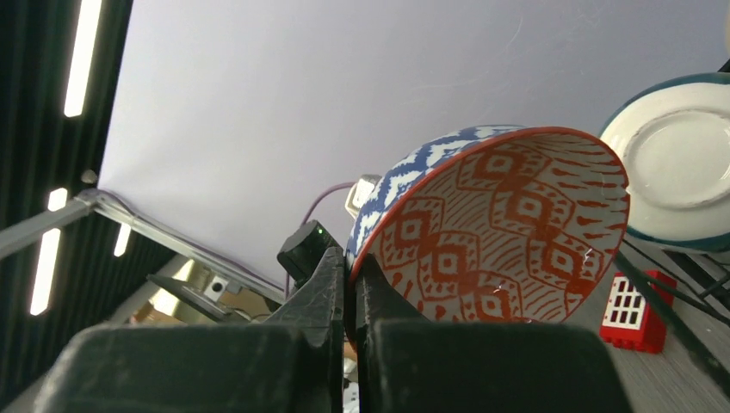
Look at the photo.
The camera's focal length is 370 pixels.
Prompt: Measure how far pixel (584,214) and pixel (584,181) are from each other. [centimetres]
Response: 1.8cm

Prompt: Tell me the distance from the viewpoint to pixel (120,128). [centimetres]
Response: 78.6cm

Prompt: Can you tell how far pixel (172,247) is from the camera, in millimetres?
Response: 878mm

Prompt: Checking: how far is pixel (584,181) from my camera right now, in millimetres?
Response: 148mm

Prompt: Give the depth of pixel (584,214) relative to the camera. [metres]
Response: 0.158m

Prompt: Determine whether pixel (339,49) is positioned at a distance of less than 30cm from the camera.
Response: Nope

